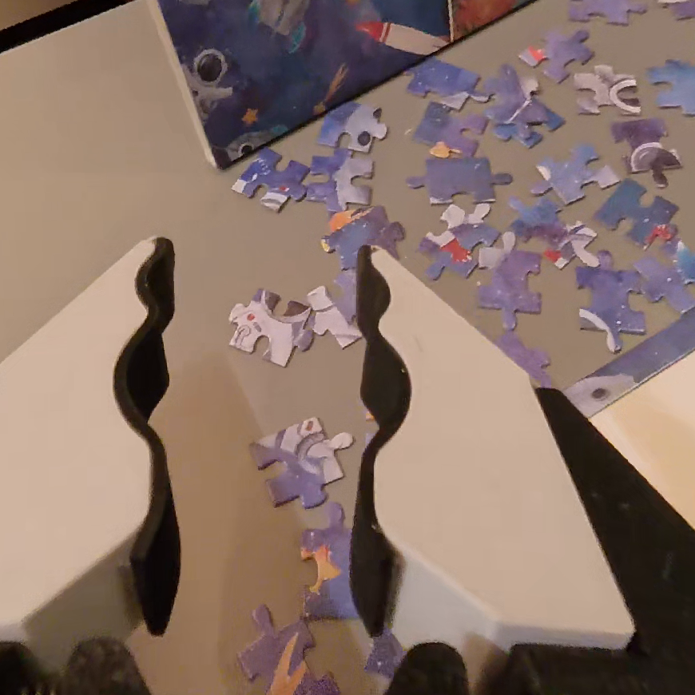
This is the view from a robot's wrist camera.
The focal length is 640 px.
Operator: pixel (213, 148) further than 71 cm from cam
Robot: no
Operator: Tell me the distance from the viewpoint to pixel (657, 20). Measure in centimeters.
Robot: about 37.0 cm
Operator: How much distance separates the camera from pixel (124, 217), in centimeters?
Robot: about 30.5 cm
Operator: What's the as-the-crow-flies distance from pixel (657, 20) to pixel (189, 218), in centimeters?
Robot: about 28.1 cm
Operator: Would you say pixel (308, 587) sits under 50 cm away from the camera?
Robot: yes
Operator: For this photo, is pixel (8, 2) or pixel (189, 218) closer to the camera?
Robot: pixel (189, 218)
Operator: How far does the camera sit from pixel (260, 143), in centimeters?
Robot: about 32.0 cm
